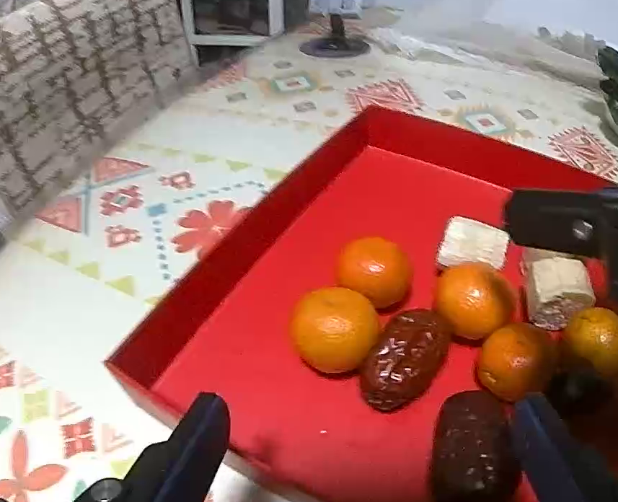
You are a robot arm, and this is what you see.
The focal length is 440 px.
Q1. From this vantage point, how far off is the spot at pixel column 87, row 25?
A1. 0.475 m

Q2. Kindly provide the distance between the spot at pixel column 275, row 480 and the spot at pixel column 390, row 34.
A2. 0.488 m

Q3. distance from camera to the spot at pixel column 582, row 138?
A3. 0.333 m

